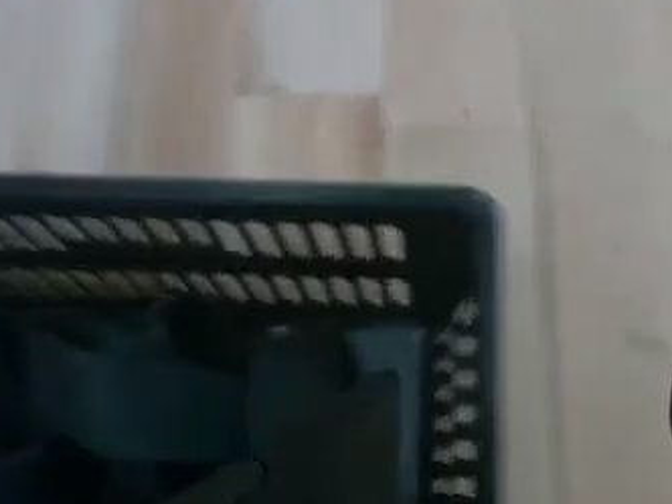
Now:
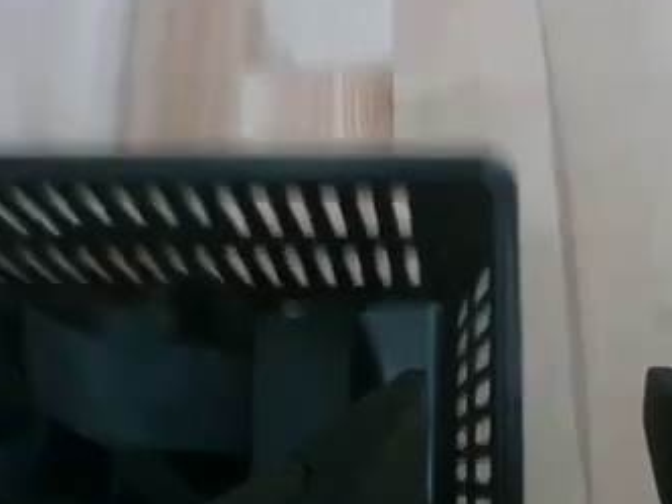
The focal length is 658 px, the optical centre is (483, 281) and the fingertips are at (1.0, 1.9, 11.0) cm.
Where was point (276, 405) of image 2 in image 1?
[267, 421]
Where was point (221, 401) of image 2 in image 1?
[215, 416]
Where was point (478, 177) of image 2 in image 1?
[463, 204]
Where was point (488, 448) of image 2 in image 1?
[471, 467]
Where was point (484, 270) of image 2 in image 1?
[467, 296]
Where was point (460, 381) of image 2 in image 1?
[440, 399]
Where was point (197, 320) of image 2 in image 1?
[190, 336]
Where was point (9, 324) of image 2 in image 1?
[3, 338]
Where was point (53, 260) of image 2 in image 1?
[48, 275]
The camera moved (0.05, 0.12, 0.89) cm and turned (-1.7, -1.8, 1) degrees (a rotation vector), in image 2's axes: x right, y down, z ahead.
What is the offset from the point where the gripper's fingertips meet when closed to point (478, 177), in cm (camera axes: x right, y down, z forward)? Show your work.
In image 1: (463, 204)
Lens distortion: small, but the parallax is too slight for a reliable depth
Estimated depth ~ 11.8 cm
Right of the camera = (x - centre x) * depth / focal length = (478 - 483) * 11.8 / 658 = -0.1 cm
Down from the camera = (y - centre y) * depth / focal length = (177 - 281) * 11.8 / 658 = -1.9 cm
Offset = (right, down, depth) - fingertips = (-0.1, -1.9, 11.8) - (1.0, 1.9, 11.0) = (-1.1, -3.8, 0.8) cm
Between the fingers? no
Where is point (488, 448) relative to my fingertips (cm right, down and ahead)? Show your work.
In image 1: (471, 467)
Lens distortion: small
With the camera's turn undone = (471, 467) rotated by (1.7, 1.8, -1) degrees = (495, 446)
Shift in x = 495 - 488 = 7 px, too small to triangulate
Estimated depth ~ 12.3 cm
Right of the camera = (x - centre x) * depth / focal length = (488 - 483) * 12.3 / 658 = 0.1 cm
Down from the camera = (y - centre y) * depth / focal length = (448 - 281) * 12.3 / 658 = 3.1 cm
Offset = (right, down, depth) - fingertips = (0.1, 3.1, 12.3) - (1.0, 1.9, 11.0) = (-0.9, 1.2, 1.3) cm
Between the fingers? maybe
